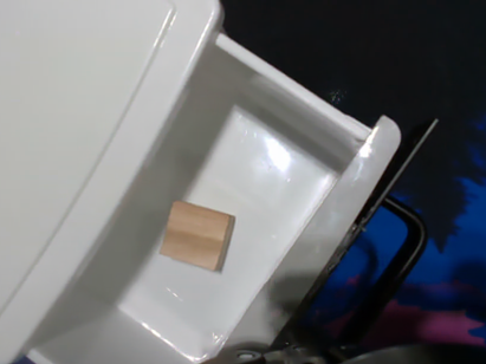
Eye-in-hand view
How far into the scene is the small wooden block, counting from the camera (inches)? 10.6 inches
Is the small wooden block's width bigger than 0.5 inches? yep
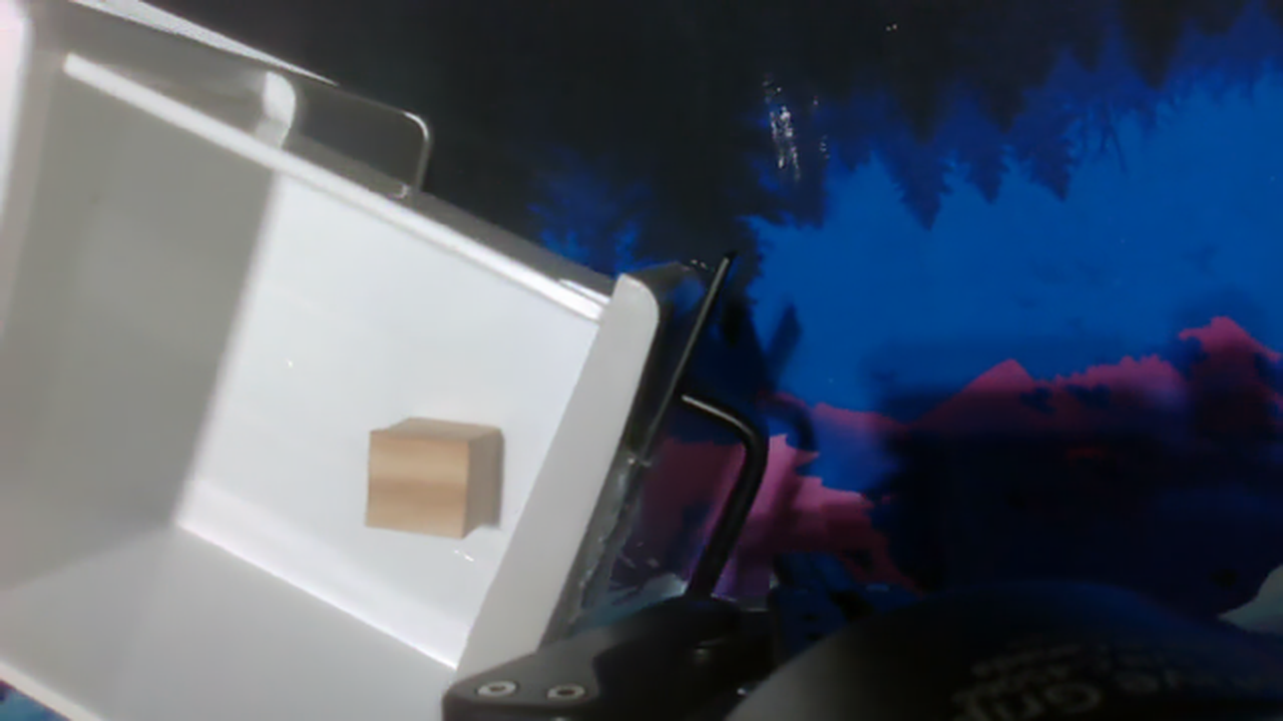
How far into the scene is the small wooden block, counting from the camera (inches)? 10.5 inches
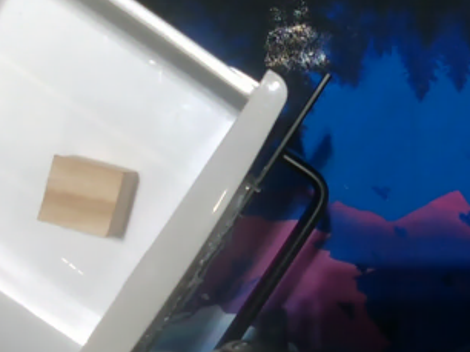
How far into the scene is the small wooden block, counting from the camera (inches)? 11.8 inches
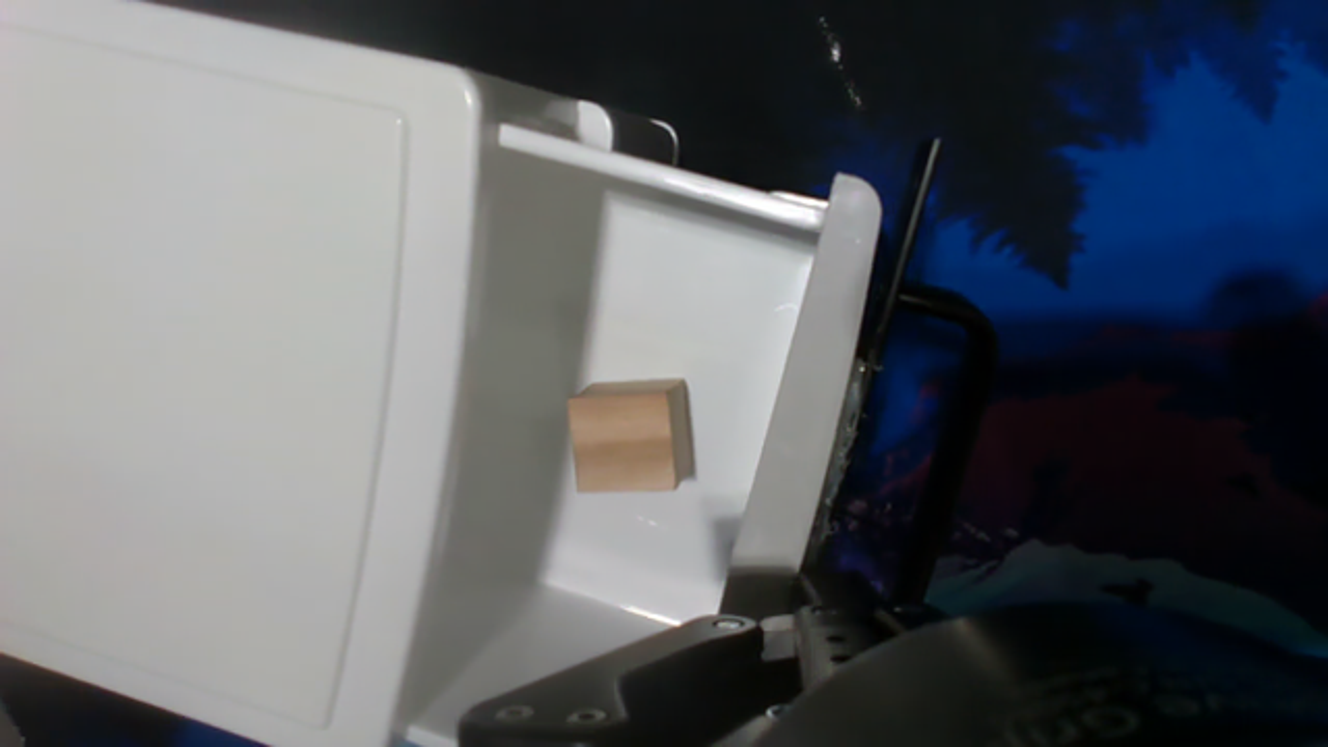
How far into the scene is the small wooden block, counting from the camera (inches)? 11.2 inches
